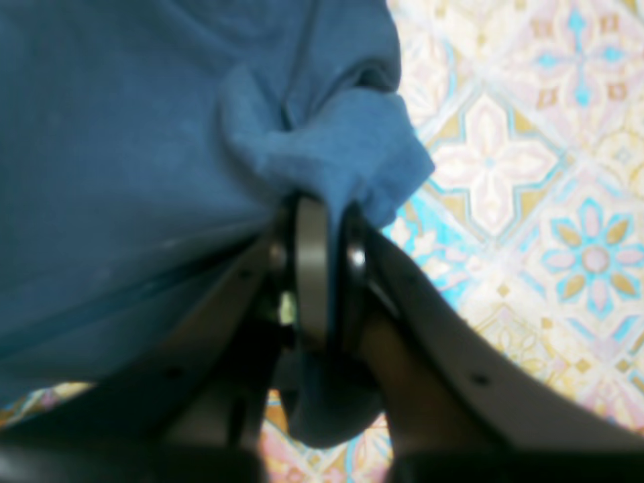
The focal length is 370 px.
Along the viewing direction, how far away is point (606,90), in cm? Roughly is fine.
around 24 centimeters
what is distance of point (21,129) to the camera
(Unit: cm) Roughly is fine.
around 22 centimeters
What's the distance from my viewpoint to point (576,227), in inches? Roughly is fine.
around 9 inches
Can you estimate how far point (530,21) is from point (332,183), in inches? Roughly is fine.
around 9 inches
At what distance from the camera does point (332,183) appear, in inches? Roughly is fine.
around 4 inches
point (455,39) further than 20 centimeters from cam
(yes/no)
yes
